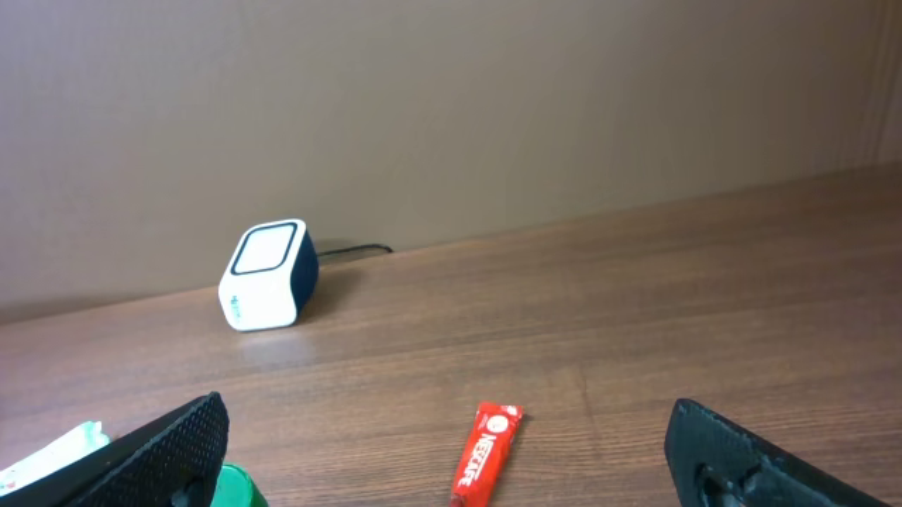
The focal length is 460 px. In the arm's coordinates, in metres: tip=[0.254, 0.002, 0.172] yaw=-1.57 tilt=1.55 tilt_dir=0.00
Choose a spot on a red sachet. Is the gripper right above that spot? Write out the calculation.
Red sachet: at (496, 423)
Spot straight below the gripper: below the image
Error right in the image ~ -0.001 m
Error up in the image ~ 0.167 m
Image right, in the arm's axes = (cos(yaw), sin(yaw)) = (cos(-1.57), sin(-1.57)) = (0.001, -1.000)
Image up, in the arm's axes = (-sin(yaw), cos(yaw)) = (1.000, 0.001)
Move = error right * image right + error up * image up = -0.001 * (0.001, -1.000) + 0.167 * (1.000, 0.001) = (0.167, 0.001) m
Target = tip + move = (0.254, 0.002) + (0.167, 0.001) = (0.421, 0.003) m
Distance to move = sqrt(0.167**2 + 0.001**2) = 0.167 m
Lined up (within 0.02 m)? 0.167 >= 0.02, so no
